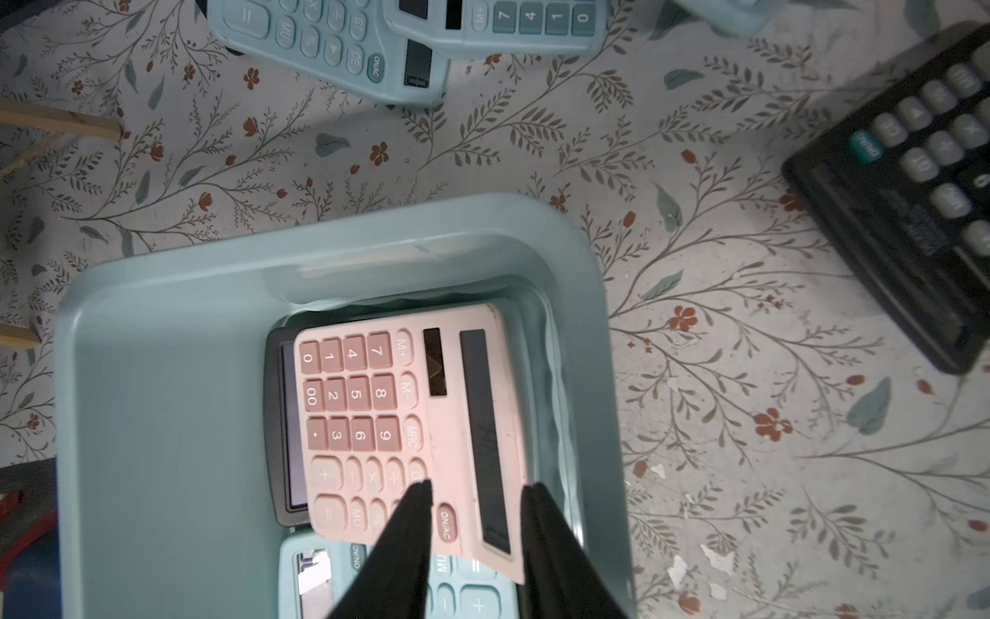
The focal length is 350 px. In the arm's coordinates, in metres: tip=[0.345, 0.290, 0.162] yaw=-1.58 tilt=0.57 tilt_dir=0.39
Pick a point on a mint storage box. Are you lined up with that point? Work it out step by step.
Mint storage box: pixel (170, 532)
Spot straight below the gripper: (515, 433)
Error right in the picture ≈ -0.161 m
Error up in the picture ≈ -0.048 m
Picture right, in the arm's axes = (cos(yaw), sin(yaw)) = (cos(-1.58), sin(-1.58)) = (-0.009, -1.000)
Picture up, in the arm's axes = (-sin(yaw), cos(yaw)) = (1.000, -0.009)
Move = error right × picture right + error up × picture up = -0.161 × (-0.009, -1.000) + (-0.048) × (1.000, -0.009) = (-0.047, 0.161) m
New position = tip + move = (0.345, 0.290) + (-0.047, 0.161) = (0.298, 0.451) m
Length of the move = √((-0.047)² + 0.161²) = 0.168 m
Lined up (within 0.02 m)? 0.168 ≥ 0.02, so no
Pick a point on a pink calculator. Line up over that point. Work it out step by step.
Pink calculator: pixel (403, 383)
Spot straight below the gripper: (515, 433)
Error right in the picture ≈ -0.063 m
Error up in the picture ≈ 0.014 m
Picture right, in the arm's axes = (cos(yaw), sin(yaw)) = (cos(-1.58), sin(-1.58)) = (-0.009, -1.000)
Picture up, in the arm's axes = (-sin(yaw), cos(yaw)) = (1.000, -0.009)
Move = error right × picture right + error up × picture up = -0.063 × (-0.009, -1.000) + 0.014 × (1.000, -0.009) = (0.015, 0.063) m
New position = tip + move = (0.345, 0.290) + (0.015, 0.063) = (0.360, 0.353) m
Length of the move = √(0.015² + 0.063²) = 0.065 m
Lined up before the move (within 0.02 m)? 0.065 ≥ 0.02, so no
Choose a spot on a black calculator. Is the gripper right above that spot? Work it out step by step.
Black calculator: pixel (892, 179)
Spot straight below the gripper: (515, 433)
Error right in the picture ≈ 0.186 m
Error up in the picture ≈ 0.117 m
Picture right, in the arm's axes = (cos(yaw), sin(yaw)) = (cos(-1.58), sin(-1.58)) = (-0.009, -1.000)
Picture up, in the arm's axes = (-sin(yaw), cos(yaw)) = (1.000, -0.009)
Move = error right × picture right + error up × picture up = 0.186 × (-0.009, -1.000) + 0.117 × (1.000, -0.009) = (0.115, -0.187) m
New position = tip + move = (0.345, 0.290) + (0.115, -0.187) = (0.460, 0.103) m
Length of the move = √(0.115² + (-0.187)²) = 0.220 m
Lined up (within 0.02 m)? 0.220 ≥ 0.02, so no
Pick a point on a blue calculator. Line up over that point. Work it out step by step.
Blue calculator: pixel (469, 591)
Spot straight below the gripper: (515, 433)
Error right in the picture ≈ -0.032 m
Error up in the picture ≈ -0.098 m
Picture right, in the arm's axes = (cos(yaw), sin(yaw)) = (cos(-1.58), sin(-1.58)) = (-0.009, -1.000)
Picture up, in the arm's axes = (-sin(yaw), cos(yaw)) = (1.000, -0.009)
Move = error right × picture right + error up × picture up = -0.032 × (-0.009, -1.000) + (-0.098) × (1.000, -0.009) = (-0.098, 0.033) m
New position = tip + move = (0.345, 0.290) + (-0.098, 0.033) = (0.247, 0.323) m
Length of the move = √((-0.098)² + 0.033²) = 0.103 m
Lined up before the move (within 0.02 m)? 0.103 ≥ 0.02, so no
